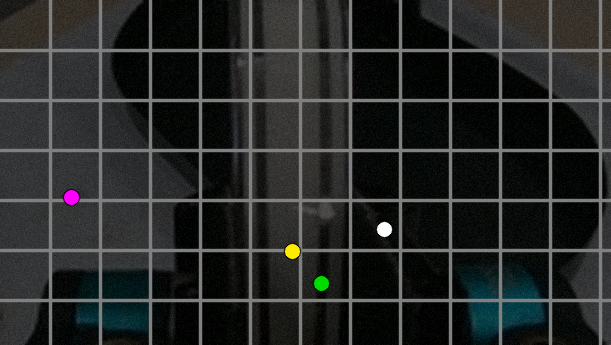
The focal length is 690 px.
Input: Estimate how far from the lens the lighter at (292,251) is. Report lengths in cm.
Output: 9.6 cm.
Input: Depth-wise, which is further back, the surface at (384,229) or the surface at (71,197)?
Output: The surface at (71,197).
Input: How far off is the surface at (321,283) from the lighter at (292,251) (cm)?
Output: 0.6 cm.
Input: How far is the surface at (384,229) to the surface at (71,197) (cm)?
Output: 31.9 cm.
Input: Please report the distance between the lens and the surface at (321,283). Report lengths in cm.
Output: 9.7 cm.
